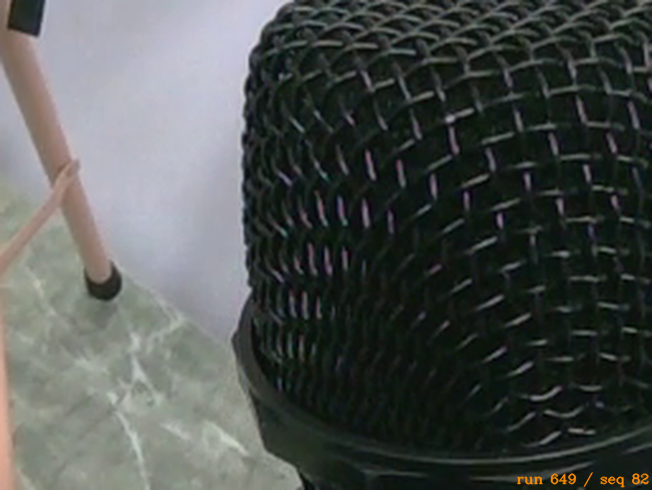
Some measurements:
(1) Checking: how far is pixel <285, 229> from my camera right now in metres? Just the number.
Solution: 0.096
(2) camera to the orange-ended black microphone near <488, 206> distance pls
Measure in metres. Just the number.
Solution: 0.086
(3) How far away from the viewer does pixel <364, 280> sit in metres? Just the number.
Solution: 0.091
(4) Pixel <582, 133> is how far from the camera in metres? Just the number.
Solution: 0.085
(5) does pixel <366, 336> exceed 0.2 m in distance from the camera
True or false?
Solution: False.
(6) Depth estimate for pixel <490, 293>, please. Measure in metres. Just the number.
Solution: 0.087
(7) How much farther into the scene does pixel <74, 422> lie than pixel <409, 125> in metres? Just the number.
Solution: 0.513
